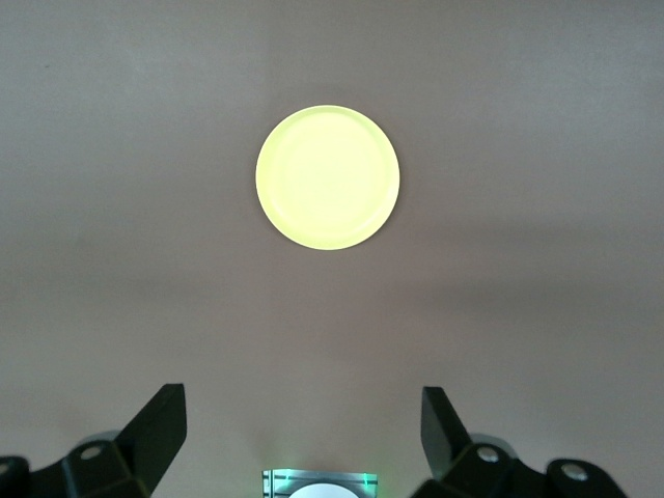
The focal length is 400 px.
- Is the arm lined up on the yellow plate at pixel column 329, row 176, give or take 2 inches? Answer yes or no.
- no
- Is the yellow plate still farther away than 35 inches along the line the tool tip is pointing? Answer yes or no.
- no
